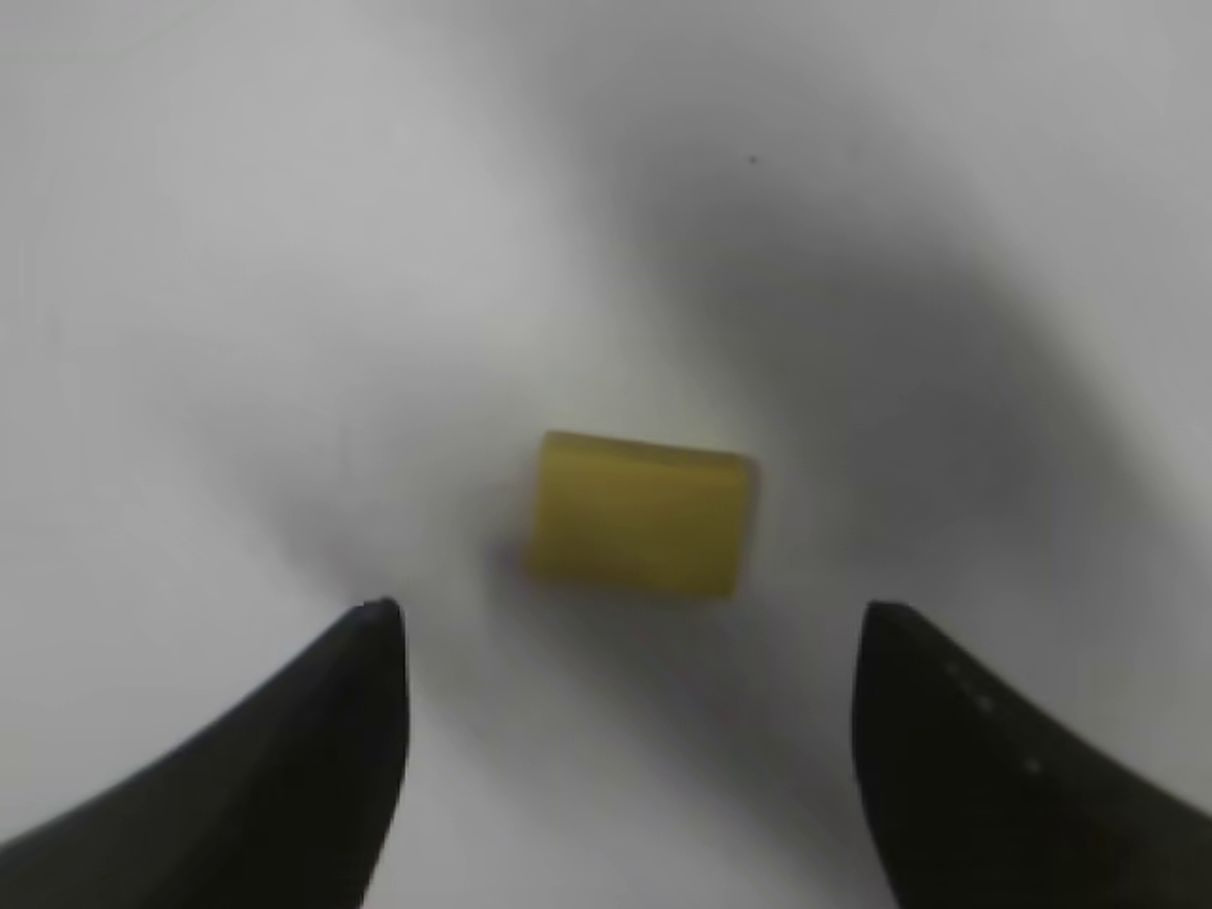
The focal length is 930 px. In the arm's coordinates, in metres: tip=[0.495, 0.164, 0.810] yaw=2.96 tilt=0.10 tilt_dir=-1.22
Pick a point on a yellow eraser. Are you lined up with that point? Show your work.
Yellow eraser: pixel (641, 516)
Spot straight below the gripper: (633, 591)
Offset right in the picture ≈ 0.001 m
Offset up in the picture ≈ 0.016 m
Picture right, in the arm's axes = (cos(yaw), sin(yaw)) = (cos(2.96), sin(2.96)) = (-0.984, 0.181)
Picture up, in the arm's axes = (-sin(yaw), cos(yaw)) = (-0.181, -0.984)
Move = offset right * picture right + offset up * picture up = 0.001 * (-0.984, 0.181) + 0.016 * (-0.181, -0.984) = (-0.004, -0.016) m
Goal = tip + move = (0.495, 0.164) + (-0.004, -0.016) = (0.491, 0.148) m
Distance to move = sqrt((-0.004)^2 + (-0.016)^2) = 0.016 m
Lined up (within 0.02 m)? 0.016 < 0.02, so yes
